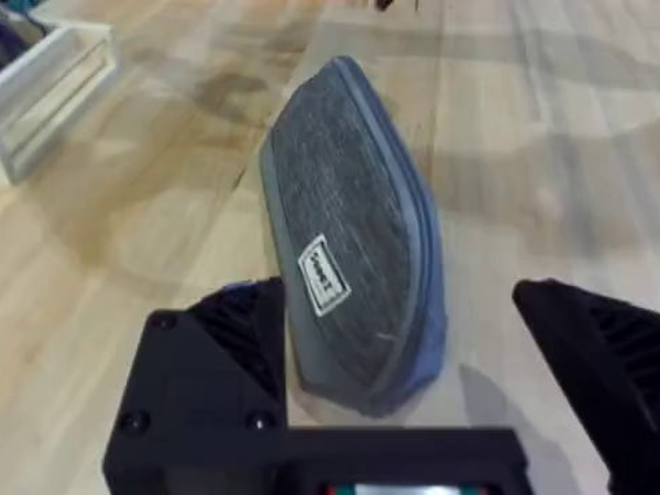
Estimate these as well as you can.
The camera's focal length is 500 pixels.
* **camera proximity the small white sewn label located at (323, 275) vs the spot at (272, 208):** The small white sewn label located at (323, 275)
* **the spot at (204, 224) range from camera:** 320 millimeters
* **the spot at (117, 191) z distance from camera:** 335 millimeters
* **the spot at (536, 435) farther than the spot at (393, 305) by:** 40 millimeters
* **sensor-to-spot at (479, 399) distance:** 254 millimeters
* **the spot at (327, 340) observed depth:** 229 millimeters
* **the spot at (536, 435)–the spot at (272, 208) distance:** 182 millimeters
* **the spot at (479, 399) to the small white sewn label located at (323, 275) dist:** 99 millimeters
